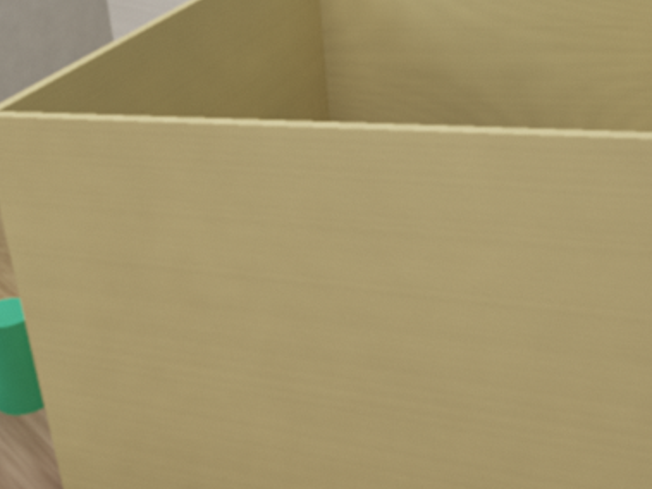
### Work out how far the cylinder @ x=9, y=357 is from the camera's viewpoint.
650 mm

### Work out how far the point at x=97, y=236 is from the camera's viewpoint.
501 mm

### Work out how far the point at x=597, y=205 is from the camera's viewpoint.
408 mm

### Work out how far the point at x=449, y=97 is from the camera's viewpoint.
838 mm

